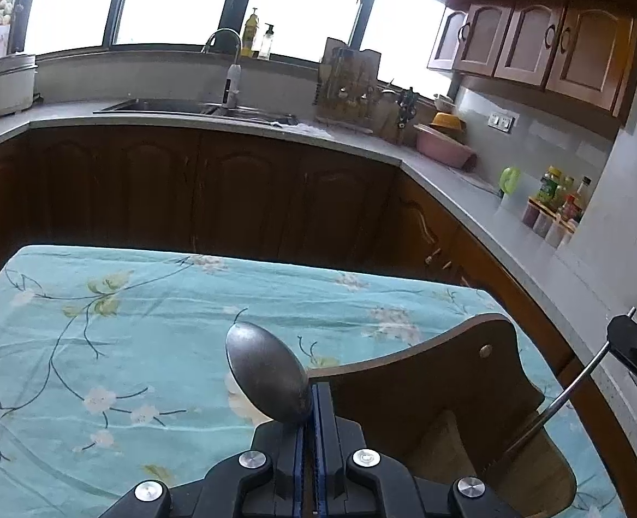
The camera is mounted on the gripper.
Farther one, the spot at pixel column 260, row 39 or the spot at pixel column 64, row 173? the spot at pixel column 260, row 39
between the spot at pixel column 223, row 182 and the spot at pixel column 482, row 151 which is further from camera the spot at pixel column 482, row 151
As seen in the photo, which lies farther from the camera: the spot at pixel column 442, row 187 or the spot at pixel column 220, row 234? the spot at pixel column 220, row 234
